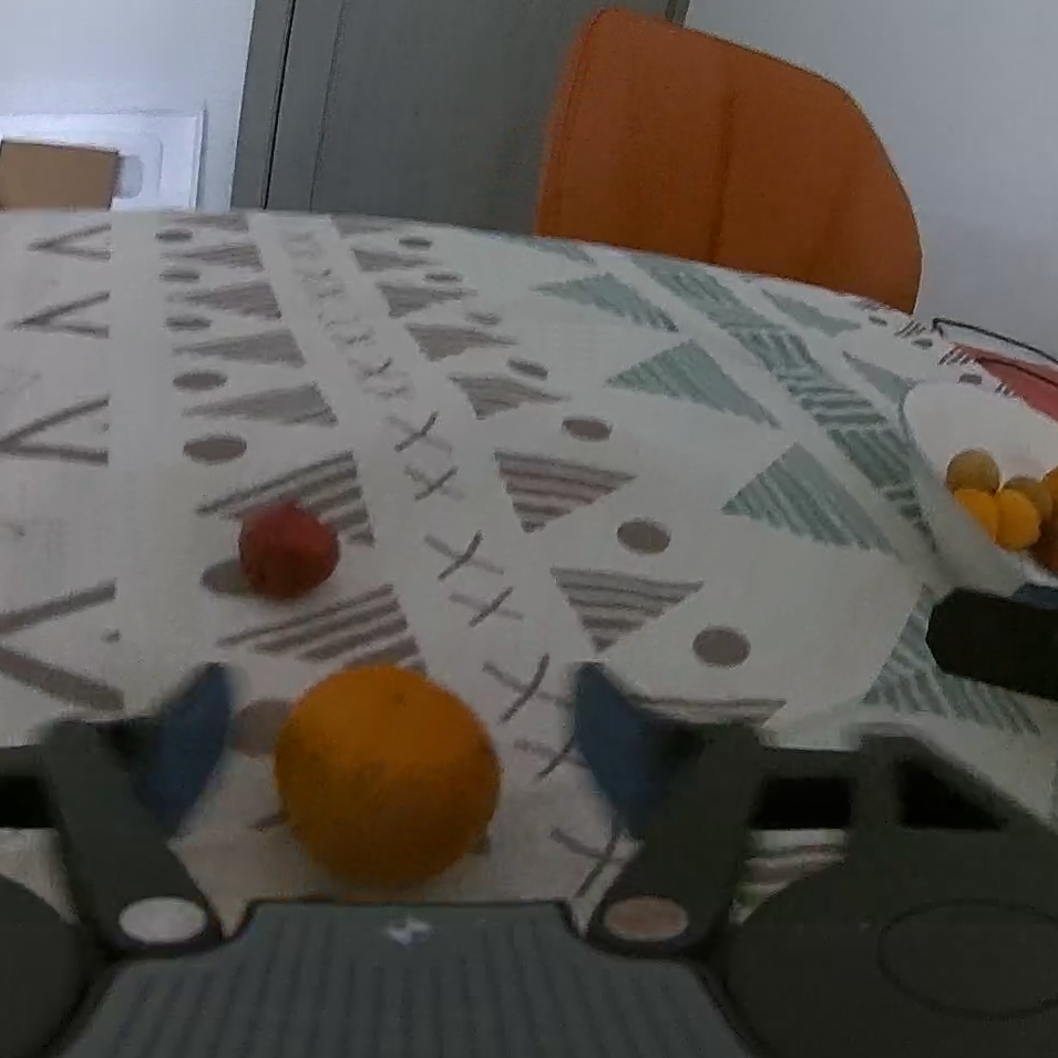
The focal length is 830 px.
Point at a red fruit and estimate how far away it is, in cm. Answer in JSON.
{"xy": [288, 546], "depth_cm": 19.9}
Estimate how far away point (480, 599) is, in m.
0.218
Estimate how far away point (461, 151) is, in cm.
160.2
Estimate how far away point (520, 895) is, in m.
0.149
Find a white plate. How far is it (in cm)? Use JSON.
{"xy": [946, 421], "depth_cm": 31.3}
